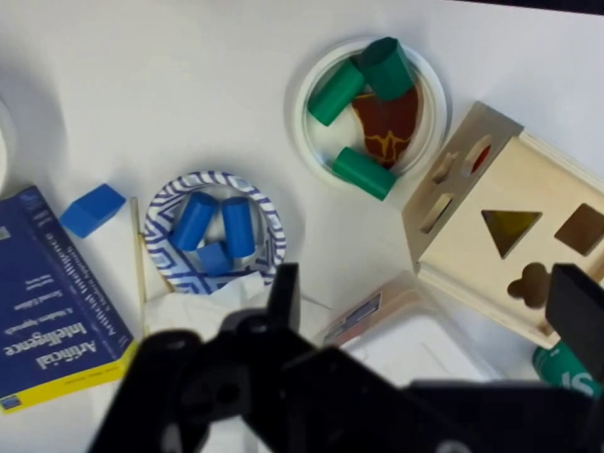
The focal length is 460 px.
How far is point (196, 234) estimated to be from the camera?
1.674ft

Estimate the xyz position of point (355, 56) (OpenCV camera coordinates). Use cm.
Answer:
(5.0, -16.0, 43.2)

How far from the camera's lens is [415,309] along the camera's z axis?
1.368 ft

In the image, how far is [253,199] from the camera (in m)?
0.473

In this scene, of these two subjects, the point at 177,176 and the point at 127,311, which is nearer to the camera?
the point at 177,176

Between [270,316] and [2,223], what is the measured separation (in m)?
0.500

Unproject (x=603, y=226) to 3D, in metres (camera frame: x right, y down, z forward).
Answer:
(0.236, 0.000, 0.345)

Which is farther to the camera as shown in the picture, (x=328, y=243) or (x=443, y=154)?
(x=328, y=243)

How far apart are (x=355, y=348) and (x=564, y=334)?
29.3 centimetres

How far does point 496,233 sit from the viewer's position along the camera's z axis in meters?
0.364

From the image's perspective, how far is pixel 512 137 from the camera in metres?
0.322

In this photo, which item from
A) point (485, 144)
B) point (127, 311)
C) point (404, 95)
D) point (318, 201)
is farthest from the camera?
point (127, 311)

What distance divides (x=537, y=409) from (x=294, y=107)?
0.401m

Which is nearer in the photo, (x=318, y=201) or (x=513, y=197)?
(x=513, y=197)

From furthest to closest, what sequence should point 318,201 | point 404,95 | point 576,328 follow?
point 318,201 > point 404,95 > point 576,328

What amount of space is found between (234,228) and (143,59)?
0.189m

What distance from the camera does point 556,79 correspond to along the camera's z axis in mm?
429

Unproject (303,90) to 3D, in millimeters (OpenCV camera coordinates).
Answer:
(2, -130, 445)

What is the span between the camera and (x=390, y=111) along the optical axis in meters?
0.443

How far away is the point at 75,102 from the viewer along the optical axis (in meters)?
0.496

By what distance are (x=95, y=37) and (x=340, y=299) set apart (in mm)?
375

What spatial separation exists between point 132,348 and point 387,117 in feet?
1.378

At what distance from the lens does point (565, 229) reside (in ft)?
1.159
